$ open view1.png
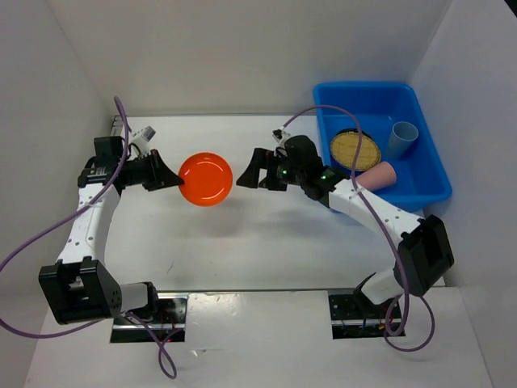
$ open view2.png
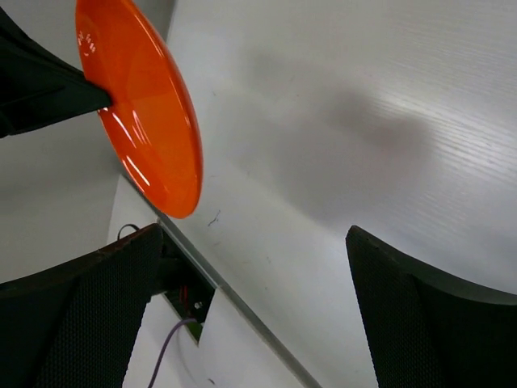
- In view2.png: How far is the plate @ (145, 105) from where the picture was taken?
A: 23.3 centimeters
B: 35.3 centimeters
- A: 23.3 centimeters
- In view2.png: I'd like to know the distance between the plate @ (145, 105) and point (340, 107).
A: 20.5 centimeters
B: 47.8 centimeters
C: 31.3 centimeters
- A: 20.5 centimeters
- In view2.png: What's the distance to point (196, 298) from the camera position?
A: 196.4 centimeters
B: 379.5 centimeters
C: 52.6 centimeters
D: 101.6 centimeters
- C: 52.6 centimeters
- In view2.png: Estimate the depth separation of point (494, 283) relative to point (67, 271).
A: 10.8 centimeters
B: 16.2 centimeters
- B: 16.2 centimeters
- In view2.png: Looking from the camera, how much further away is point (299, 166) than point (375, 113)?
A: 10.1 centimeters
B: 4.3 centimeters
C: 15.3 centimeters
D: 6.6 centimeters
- D: 6.6 centimeters
